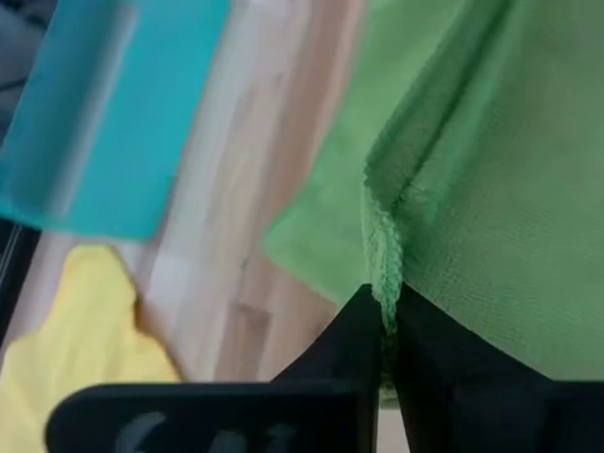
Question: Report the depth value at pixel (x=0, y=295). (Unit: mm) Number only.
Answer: 458

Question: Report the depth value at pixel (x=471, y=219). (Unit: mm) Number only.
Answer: 167

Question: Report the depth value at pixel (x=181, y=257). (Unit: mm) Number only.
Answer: 310

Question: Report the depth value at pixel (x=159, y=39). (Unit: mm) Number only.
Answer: 428

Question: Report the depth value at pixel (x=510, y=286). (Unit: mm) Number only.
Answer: 154

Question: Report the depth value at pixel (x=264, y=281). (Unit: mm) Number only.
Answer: 254

